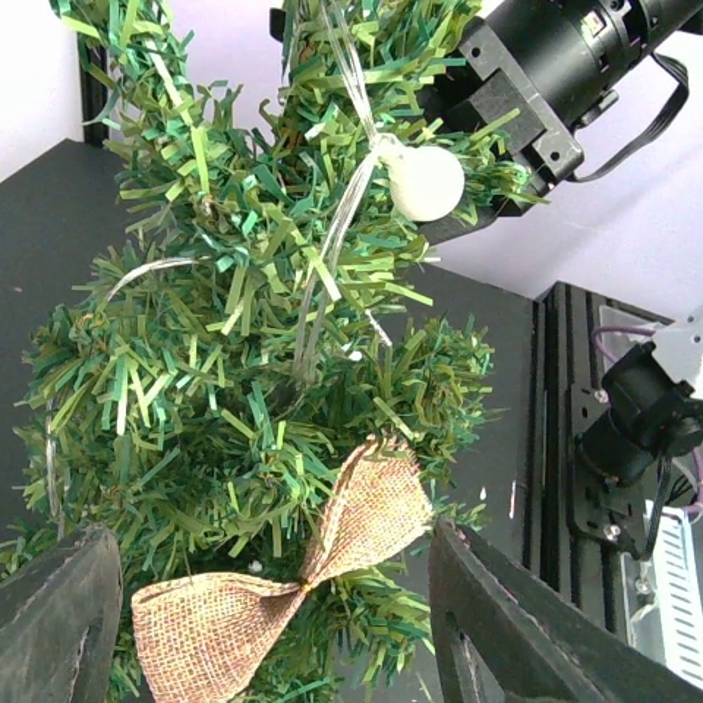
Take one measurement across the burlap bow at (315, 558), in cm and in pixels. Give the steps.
Physical size ≈ 10.3 cm
Endpoints: (144, 673), (421, 488)
Size in pixels = √((421 − 144)² + (673 − 488)²) = 333 px
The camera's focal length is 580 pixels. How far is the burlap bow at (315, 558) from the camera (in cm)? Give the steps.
Distance from the camera = focal length × physical size / size in pixels = 580 × 10.3 / 333 = 17.9 cm
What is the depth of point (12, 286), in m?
0.628
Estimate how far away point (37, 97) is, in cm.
75.9
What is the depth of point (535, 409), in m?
0.649
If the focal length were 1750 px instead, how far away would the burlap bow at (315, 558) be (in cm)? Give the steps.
Distance from the camera = focal length × physical size / size in pixels = 1750 × 10.3 / 333 = 54.1 cm
